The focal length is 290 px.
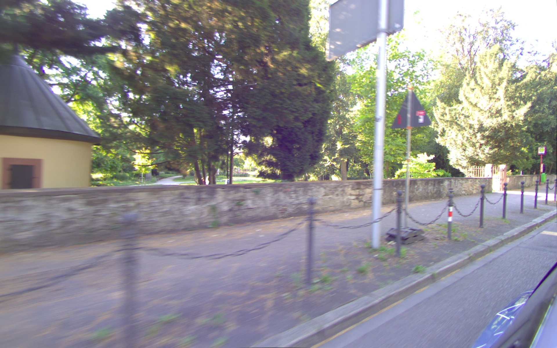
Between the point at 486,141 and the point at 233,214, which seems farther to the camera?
the point at 486,141

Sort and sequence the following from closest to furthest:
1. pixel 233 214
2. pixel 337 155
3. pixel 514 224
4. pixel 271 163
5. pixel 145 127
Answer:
pixel 233 214 → pixel 514 224 → pixel 145 127 → pixel 271 163 → pixel 337 155

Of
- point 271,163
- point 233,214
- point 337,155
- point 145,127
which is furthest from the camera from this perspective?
point 337,155

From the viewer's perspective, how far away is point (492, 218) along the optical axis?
811 cm

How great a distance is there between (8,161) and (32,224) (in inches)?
171

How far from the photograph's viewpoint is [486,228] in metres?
6.86

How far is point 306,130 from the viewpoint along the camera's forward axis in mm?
10600

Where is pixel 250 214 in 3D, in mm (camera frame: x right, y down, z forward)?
(-559, 977, 6739)

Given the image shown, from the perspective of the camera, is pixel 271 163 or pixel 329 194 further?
pixel 271 163

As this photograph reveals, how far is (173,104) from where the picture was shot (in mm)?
6945

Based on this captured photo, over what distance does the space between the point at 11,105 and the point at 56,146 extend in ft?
4.44

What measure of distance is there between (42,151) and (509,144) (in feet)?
81.4

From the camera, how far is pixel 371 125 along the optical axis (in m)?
13.7

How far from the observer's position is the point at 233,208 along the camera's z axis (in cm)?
650

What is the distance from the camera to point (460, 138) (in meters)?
20.7

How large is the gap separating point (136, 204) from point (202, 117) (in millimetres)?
2987

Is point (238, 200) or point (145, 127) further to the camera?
point (145, 127)

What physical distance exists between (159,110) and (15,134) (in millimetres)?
3821

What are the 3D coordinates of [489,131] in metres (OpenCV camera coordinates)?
(14.12, -2.47, 18.90)

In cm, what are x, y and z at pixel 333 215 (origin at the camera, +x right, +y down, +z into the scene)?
(158, 115, 777)

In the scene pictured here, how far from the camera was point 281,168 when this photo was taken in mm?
12221

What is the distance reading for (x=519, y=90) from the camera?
18440 mm

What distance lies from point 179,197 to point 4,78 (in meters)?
6.60
